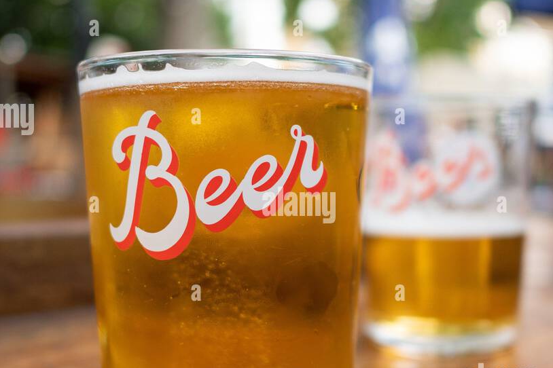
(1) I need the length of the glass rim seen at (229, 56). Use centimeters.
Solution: 8.4 centimeters
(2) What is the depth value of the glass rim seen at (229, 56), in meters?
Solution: 0.290 meters
